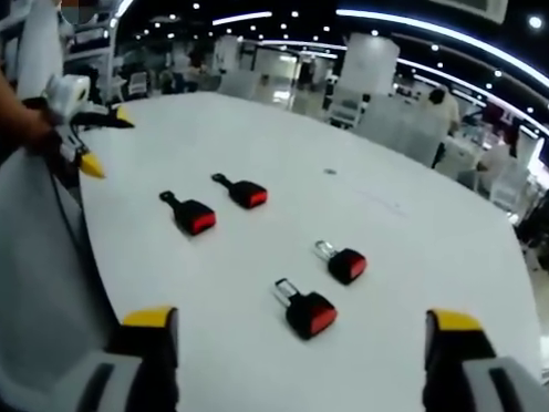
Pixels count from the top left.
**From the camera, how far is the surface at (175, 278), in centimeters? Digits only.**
28.5

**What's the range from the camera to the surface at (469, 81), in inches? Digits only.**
141.8

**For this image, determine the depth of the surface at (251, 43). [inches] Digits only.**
203.1

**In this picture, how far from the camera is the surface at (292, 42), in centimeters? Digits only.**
491.1

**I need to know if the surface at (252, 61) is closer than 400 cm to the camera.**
no

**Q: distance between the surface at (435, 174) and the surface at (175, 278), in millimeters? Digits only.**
1050

